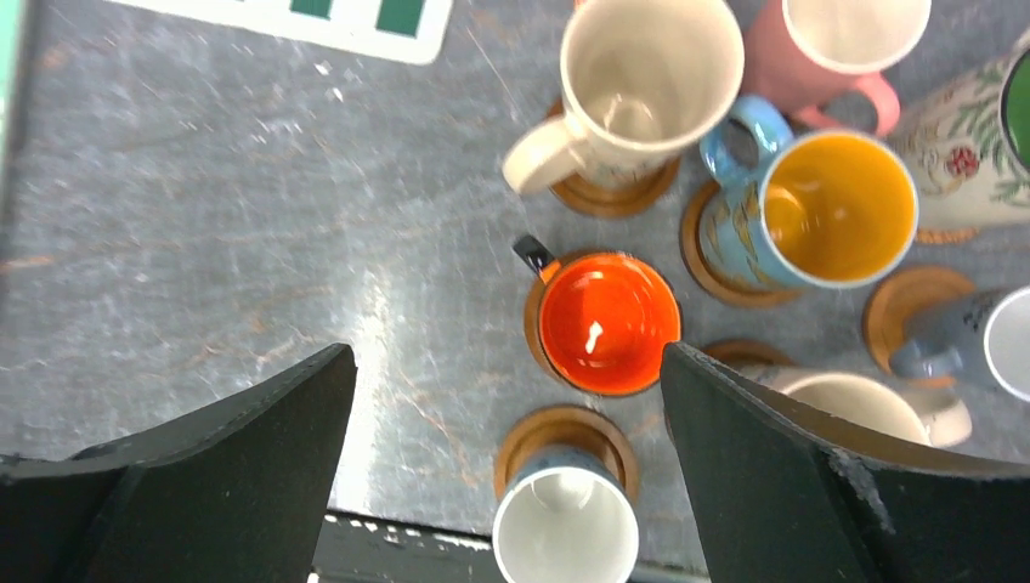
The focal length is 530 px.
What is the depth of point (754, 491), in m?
0.09
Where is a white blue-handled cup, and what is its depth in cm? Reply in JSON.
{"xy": [565, 528], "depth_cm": 36.1}
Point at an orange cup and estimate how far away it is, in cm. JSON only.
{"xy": [607, 321], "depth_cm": 37.3}
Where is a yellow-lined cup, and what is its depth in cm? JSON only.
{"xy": [832, 207], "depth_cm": 34.3}
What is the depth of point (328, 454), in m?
0.13
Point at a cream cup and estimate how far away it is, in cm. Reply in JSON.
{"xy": [644, 67], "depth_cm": 34.3}
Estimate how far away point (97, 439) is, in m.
0.43
